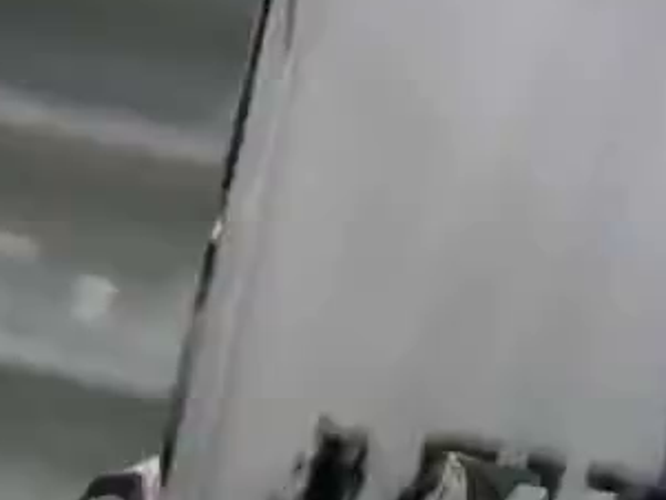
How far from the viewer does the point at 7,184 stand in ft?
4.607

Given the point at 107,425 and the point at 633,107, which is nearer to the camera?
the point at 107,425

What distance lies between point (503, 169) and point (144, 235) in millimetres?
771

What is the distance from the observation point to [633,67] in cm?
165.3

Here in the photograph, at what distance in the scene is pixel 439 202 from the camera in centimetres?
160.1

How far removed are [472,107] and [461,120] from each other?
3.7 centimetres

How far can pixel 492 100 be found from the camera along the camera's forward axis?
1627 millimetres

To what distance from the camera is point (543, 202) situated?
1.627 meters

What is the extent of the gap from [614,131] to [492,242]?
0.356m

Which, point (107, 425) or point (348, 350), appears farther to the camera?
point (348, 350)

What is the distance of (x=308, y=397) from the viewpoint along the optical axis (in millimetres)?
1504

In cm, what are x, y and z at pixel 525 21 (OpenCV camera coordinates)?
(40.7, -48.3, 164.2)

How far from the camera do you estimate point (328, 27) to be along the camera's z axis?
62.85 inches

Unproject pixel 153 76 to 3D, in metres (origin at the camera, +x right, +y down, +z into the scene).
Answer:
(-0.348, -0.331, 1.432)

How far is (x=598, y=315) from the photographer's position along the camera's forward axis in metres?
1.630

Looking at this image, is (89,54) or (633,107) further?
(633,107)

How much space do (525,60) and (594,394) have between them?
0.734 metres

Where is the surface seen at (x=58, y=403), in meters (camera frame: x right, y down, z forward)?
(-0.528, 0.294, 1.358)

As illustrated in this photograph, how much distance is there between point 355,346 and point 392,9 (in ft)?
2.347

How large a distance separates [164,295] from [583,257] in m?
0.900

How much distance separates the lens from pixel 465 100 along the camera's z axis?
5.316ft
